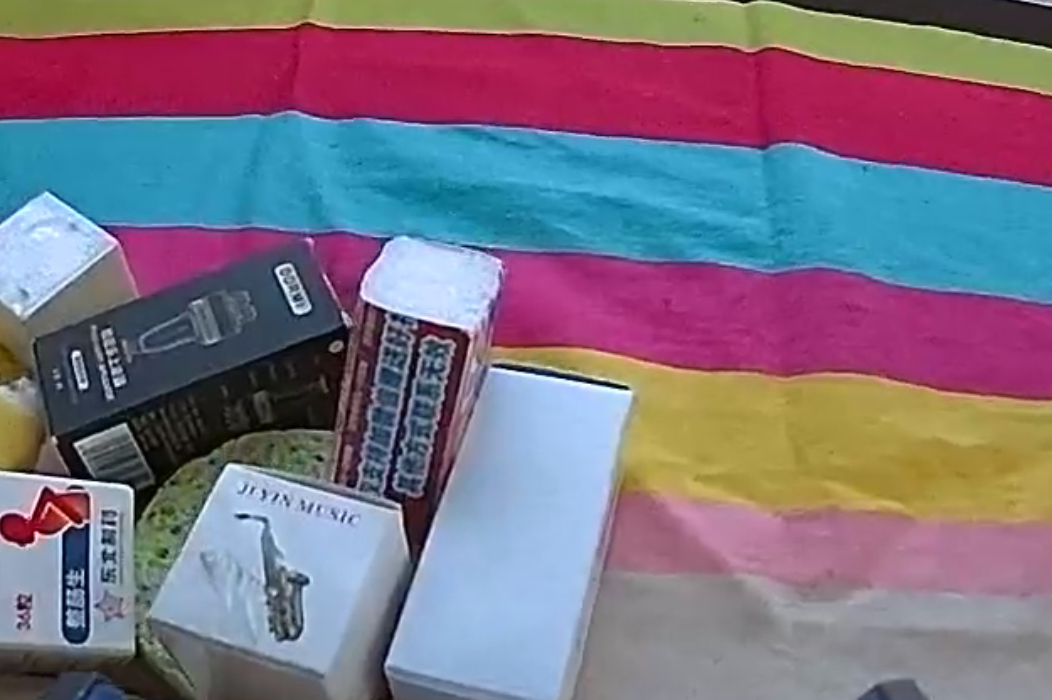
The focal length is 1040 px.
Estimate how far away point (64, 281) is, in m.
0.288
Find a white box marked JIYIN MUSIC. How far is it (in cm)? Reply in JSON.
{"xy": [275, 599], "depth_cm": 19.4}
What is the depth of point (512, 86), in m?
0.389
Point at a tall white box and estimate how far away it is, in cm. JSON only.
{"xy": [510, 566], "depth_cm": 21.4}
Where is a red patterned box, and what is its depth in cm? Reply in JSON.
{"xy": [418, 381], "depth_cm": 21.7}
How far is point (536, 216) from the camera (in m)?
0.338
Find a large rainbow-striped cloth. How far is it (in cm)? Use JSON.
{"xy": [813, 111], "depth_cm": 37.5}
